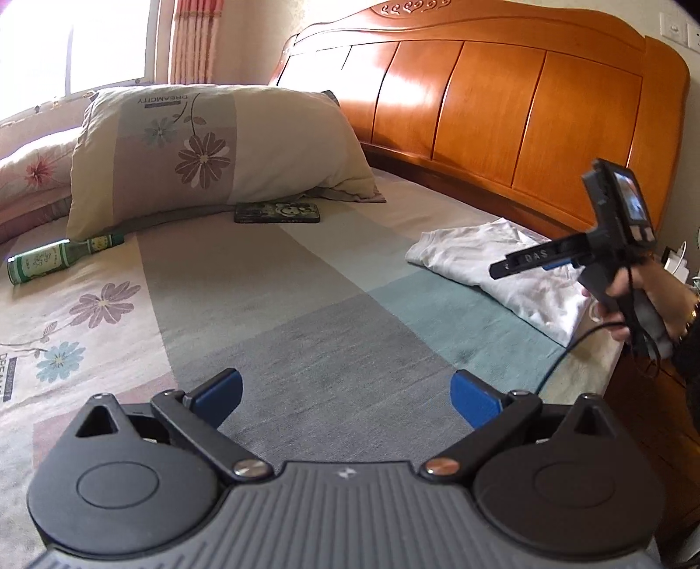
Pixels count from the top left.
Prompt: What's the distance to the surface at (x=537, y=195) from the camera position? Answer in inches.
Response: 25.4 in

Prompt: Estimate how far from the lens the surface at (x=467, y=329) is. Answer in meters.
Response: 0.363 m

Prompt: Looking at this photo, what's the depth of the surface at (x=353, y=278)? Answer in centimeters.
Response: 43.9 cm

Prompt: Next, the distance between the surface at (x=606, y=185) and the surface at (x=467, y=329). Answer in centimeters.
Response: 22.6 cm

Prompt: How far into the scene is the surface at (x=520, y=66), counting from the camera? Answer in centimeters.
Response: 58.6 cm

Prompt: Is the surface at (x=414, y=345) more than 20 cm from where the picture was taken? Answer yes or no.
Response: yes

